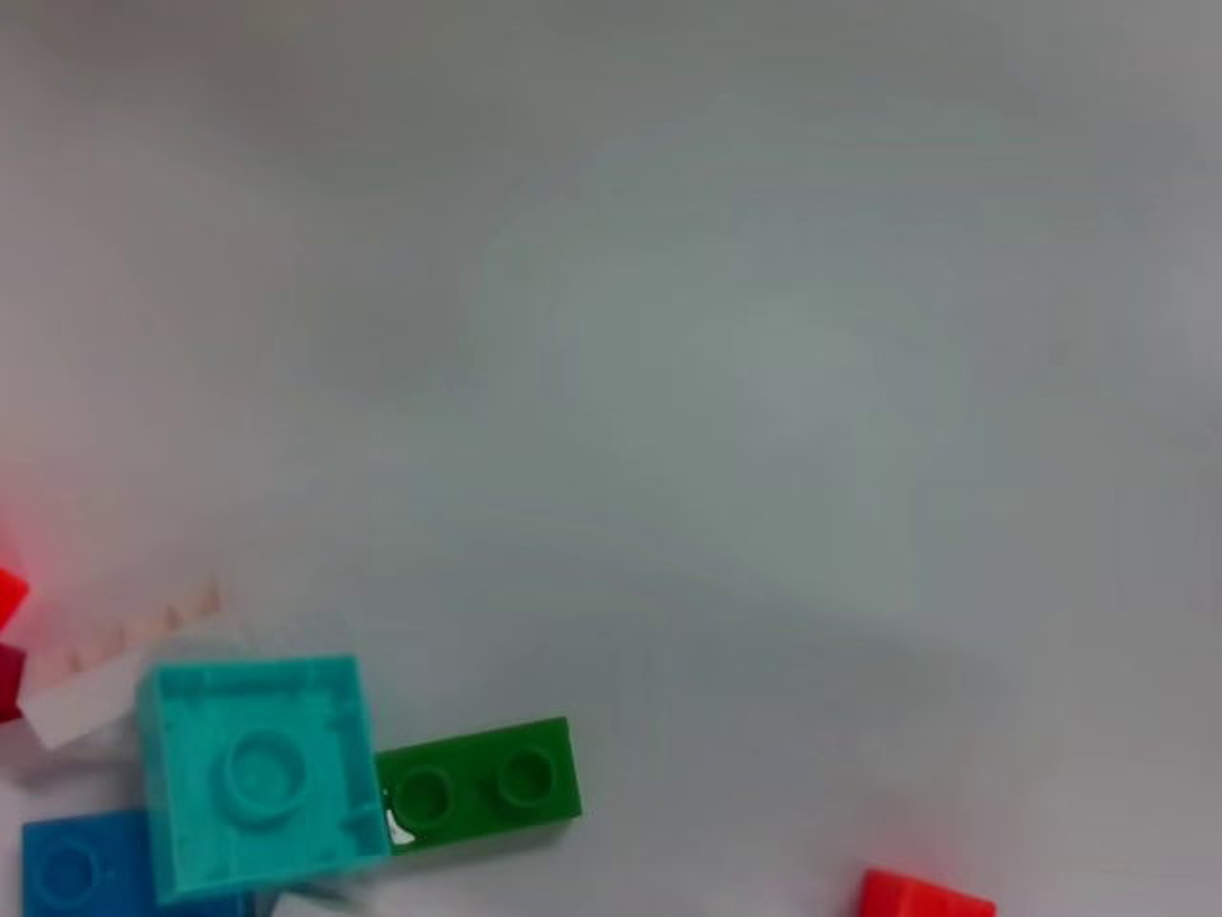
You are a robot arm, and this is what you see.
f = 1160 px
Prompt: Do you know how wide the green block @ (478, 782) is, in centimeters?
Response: ~1.6 centimeters.

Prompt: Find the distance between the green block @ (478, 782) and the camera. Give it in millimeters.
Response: ~181 millimeters.

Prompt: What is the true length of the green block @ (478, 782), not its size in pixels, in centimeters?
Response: ~3.0 centimeters.

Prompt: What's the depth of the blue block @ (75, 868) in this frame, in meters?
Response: ~0.170 meters.

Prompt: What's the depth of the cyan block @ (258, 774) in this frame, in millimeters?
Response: ~172 millimeters.

